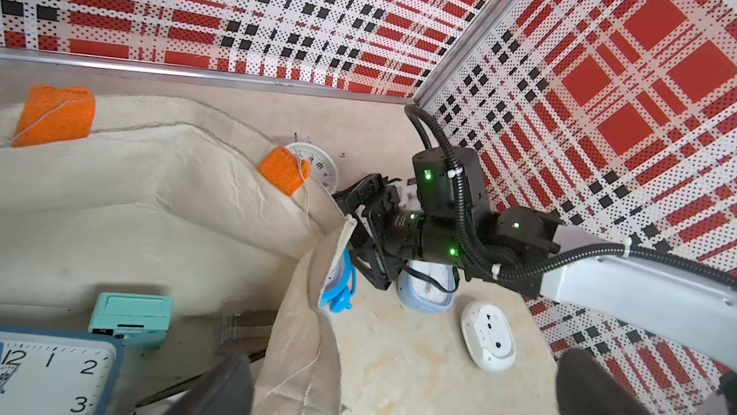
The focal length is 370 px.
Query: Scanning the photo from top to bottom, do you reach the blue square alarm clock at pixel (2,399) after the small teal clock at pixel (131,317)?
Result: yes
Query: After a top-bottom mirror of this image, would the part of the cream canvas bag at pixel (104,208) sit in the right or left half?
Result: left
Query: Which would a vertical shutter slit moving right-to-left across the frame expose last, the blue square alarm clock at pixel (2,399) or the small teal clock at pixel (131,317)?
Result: the blue square alarm clock
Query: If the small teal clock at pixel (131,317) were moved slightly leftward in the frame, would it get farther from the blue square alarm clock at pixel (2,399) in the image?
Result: no
